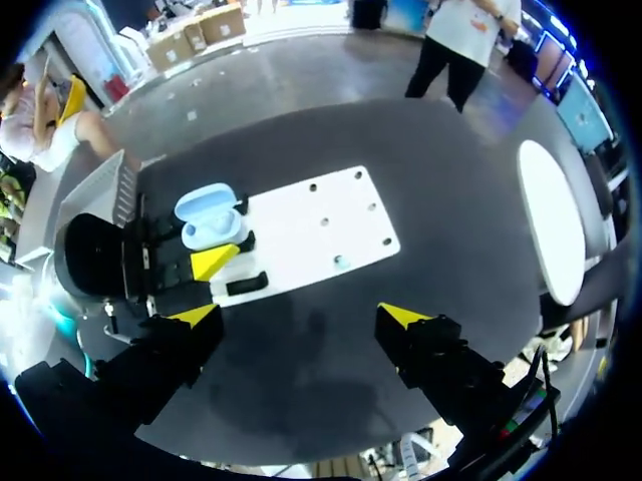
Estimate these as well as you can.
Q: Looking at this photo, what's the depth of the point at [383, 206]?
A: 331 mm
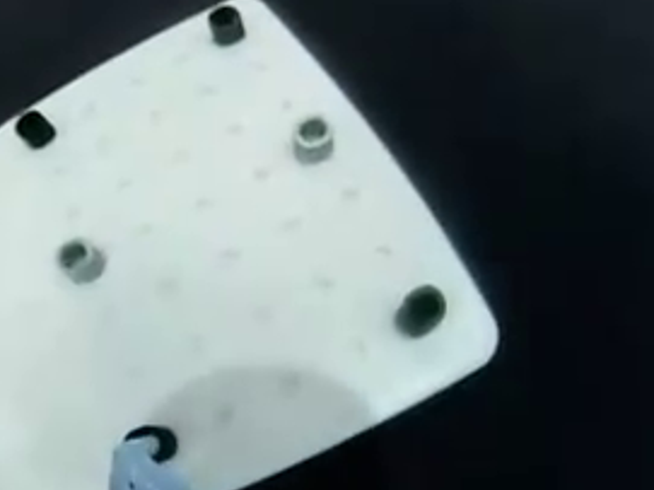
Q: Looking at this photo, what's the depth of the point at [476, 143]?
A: 165 mm
